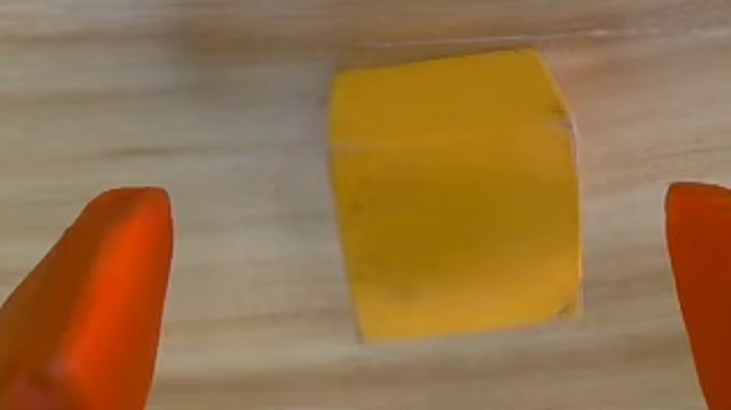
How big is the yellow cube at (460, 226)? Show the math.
Real size ≈ 5.1 cm
Opposite edges: (442, 59), (471, 329)
Size in the image = sqrt((471 - 442)^2 + (329 - 59)^2) = 272 px
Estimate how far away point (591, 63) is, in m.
0.18
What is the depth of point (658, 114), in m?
0.18
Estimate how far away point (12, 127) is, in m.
0.18
